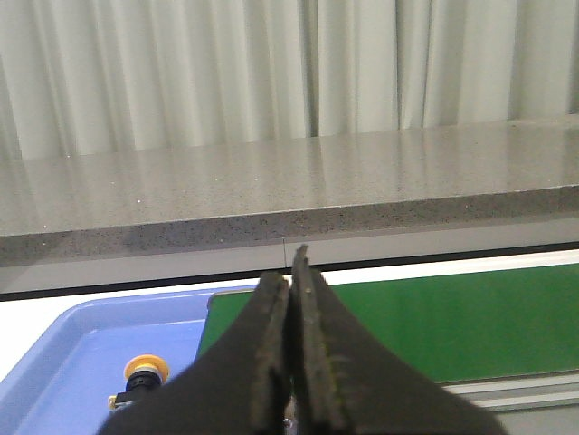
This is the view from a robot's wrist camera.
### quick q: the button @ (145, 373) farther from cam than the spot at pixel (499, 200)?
no

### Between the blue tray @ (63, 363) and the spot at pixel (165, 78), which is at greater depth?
the spot at pixel (165, 78)

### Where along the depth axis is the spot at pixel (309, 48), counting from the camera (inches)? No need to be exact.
46 in

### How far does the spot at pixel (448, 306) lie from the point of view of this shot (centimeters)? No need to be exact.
39 cm

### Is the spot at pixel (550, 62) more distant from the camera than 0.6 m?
yes

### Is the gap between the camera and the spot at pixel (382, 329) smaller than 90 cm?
yes

